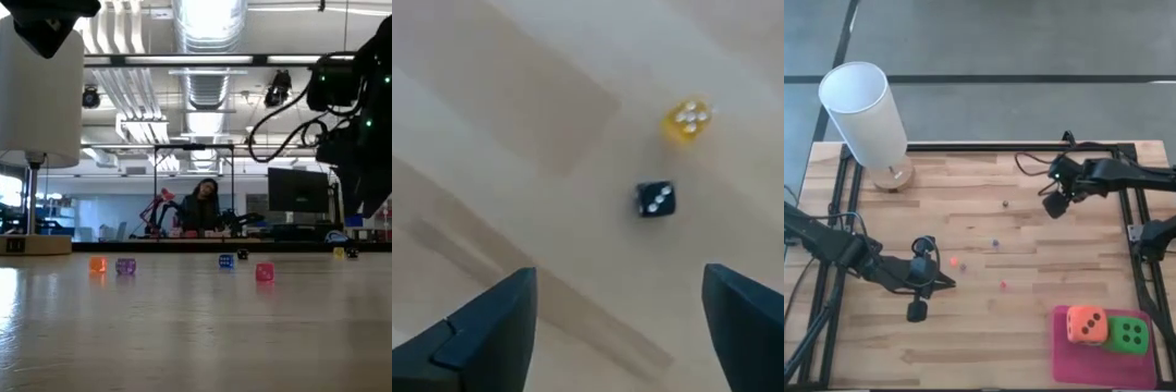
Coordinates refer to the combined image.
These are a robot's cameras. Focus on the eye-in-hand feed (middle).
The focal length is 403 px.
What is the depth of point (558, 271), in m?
0.170
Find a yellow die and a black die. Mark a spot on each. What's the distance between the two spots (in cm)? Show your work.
Yellow die: pixel (688, 120), depth ≈ 16.3 cm
Black die: pixel (654, 199), depth ≈ 15.8 cm
Offset across the image ≈ 3.5 cm
Depth offset = 16.3 − 15.8 = 0.5 cm
Straight-line distance = √(offset across the image² + depth offset²) = √(3.5² + 0.5²) = 3.5 cm
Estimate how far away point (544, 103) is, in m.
0.167
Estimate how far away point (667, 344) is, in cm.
17.4
